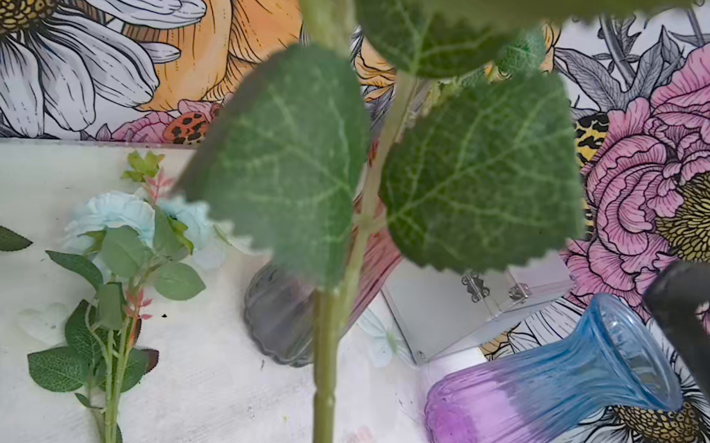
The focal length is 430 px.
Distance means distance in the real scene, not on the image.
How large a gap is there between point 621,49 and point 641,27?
2.8 cm

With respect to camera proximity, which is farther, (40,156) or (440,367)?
(440,367)

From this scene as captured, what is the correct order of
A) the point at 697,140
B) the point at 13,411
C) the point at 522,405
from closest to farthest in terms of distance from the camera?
the point at 13,411 < the point at 522,405 < the point at 697,140

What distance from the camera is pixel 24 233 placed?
1.107 feet

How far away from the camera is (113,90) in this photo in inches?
16.72

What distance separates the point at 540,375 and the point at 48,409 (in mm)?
410

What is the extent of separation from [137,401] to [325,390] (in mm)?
301

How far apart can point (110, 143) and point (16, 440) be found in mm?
298

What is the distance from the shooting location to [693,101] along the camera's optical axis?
0.54 metres

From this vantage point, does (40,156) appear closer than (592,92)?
Yes

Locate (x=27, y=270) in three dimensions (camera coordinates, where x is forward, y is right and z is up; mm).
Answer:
(325, -261, -37)

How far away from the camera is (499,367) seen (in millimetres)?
447

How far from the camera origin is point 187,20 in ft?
1.35

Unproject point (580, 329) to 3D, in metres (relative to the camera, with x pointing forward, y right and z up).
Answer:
(0.393, 0.198, -0.090)

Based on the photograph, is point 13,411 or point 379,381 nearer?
point 13,411

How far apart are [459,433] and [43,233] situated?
1.435 feet

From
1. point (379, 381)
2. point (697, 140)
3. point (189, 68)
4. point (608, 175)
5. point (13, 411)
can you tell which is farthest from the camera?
point (608, 175)

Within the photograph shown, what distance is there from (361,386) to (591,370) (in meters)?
0.22

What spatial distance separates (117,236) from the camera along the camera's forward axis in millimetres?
328

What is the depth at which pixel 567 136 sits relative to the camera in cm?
7.4

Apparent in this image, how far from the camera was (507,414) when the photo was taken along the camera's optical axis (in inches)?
16.86

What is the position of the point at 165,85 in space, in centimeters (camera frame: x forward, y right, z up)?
(45.5, -20.3, 13.5)

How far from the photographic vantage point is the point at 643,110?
56.7cm
